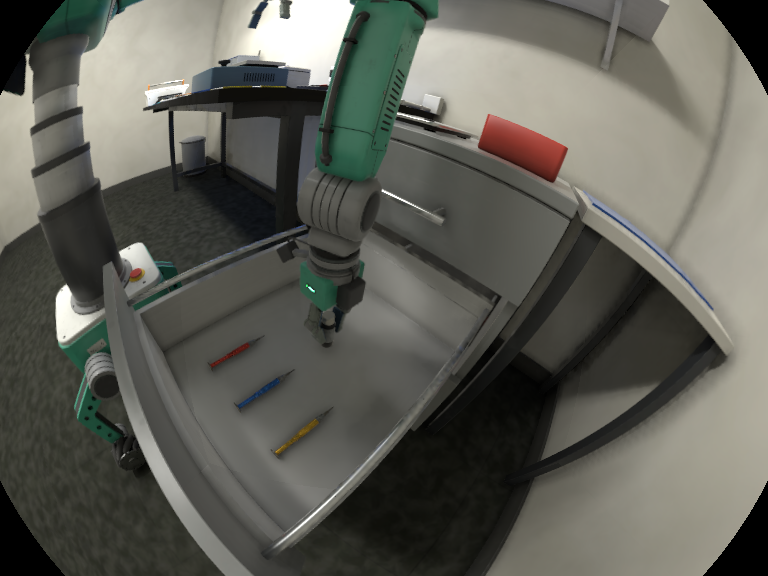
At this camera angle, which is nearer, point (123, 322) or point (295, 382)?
point (123, 322)

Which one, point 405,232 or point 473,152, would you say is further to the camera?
point 405,232

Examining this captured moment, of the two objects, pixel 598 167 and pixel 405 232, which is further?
pixel 598 167

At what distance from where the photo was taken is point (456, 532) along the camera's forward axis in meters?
0.46

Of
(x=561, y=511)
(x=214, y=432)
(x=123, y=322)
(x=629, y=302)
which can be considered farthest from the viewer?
(x=629, y=302)

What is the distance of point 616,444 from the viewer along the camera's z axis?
322 millimetres

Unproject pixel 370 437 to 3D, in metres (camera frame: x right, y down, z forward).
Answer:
(-0.020, 0.219, 0.336)

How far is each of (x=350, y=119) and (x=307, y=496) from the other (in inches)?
16.96

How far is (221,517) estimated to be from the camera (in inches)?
4.65

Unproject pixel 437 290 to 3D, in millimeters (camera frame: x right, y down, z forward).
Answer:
(98, 5, 467)

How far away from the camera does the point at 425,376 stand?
1.442 feet

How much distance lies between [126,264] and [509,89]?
1161mm

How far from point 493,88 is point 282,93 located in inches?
25.32

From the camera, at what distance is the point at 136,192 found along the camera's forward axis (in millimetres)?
1471

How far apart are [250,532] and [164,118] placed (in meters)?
3.07

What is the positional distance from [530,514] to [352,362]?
2.051 ft

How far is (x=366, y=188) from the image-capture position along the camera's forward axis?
0.778ft

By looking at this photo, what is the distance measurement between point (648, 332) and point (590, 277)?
28.0 cm

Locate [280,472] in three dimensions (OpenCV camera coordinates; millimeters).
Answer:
(-138, 246, 265)

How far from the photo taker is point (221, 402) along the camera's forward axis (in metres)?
0.31

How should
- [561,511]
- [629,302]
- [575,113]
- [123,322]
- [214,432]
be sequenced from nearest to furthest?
[123,322] < [214,432] < [561,511] < [575,113] < [629,302]

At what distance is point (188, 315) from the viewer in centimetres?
35.9

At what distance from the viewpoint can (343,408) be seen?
0.36 meters
